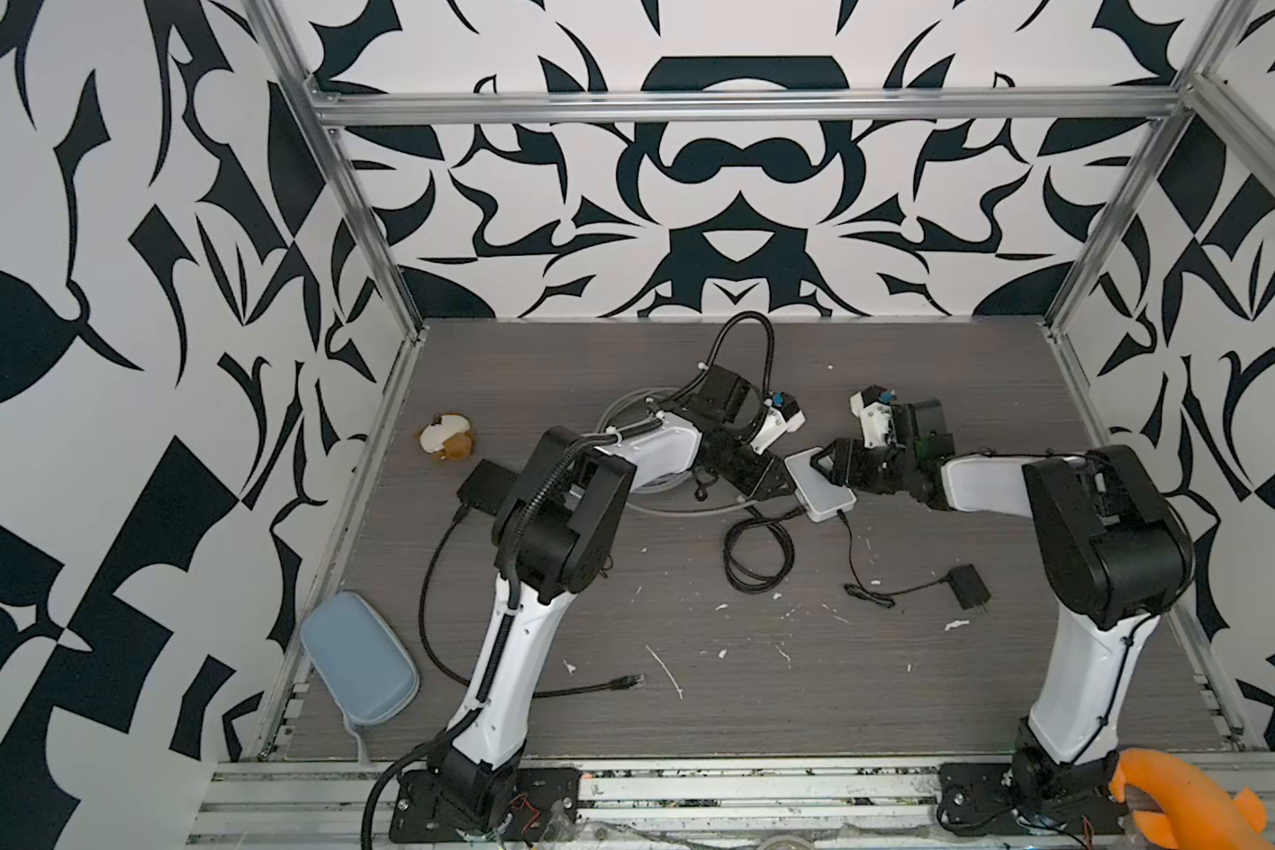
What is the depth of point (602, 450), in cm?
63.3
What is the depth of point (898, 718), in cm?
82.1
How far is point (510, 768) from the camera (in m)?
0.67
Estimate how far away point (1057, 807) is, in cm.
68.7
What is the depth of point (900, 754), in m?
0.79
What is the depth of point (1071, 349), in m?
1.27
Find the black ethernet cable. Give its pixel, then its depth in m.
(633, 681), 0.834 m
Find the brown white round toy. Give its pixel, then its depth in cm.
(450, 438), 104.0 cm
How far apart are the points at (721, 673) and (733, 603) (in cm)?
9.0
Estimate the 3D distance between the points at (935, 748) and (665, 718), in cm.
31.7
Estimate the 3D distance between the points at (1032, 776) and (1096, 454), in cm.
33.1
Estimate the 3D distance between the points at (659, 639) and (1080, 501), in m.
0.54
